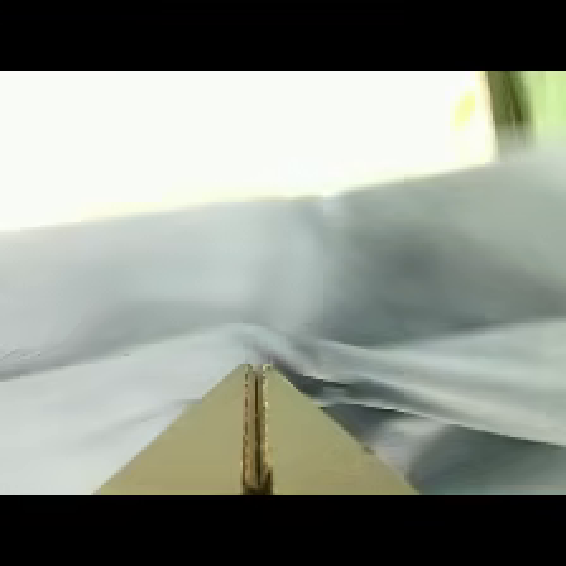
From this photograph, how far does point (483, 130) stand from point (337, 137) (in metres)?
0.16

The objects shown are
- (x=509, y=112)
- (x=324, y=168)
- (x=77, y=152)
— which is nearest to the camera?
(x=77, y=152)

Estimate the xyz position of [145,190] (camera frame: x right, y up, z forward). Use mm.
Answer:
(-52, 45, 268)

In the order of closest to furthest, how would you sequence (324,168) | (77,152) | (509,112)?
1. (77,152)
2. (324,168)
3. (509,112)

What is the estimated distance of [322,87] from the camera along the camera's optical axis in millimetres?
324

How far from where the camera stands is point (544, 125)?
47.3 cm

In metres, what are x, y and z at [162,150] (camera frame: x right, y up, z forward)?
(-0.045, 0.063, 0.269)

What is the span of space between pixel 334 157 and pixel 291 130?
37 mm

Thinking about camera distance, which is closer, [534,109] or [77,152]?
[77,152]

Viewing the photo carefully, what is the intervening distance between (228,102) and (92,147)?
0.07 meters

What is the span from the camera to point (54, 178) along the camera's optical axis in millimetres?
239

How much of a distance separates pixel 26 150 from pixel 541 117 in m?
0.40

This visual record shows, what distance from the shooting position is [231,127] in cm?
29.0

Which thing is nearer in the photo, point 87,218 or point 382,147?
point 87,218

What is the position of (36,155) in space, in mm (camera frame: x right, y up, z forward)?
(-87, 53, 232)

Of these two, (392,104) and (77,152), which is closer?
(77,152)

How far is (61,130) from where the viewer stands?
23.7 centimetres

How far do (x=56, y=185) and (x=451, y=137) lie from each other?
0.28 meters

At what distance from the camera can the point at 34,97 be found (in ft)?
0.74

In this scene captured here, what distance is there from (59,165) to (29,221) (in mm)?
25

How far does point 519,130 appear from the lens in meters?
0.47

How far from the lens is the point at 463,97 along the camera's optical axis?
416mm

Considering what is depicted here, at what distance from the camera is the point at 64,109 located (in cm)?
23.5
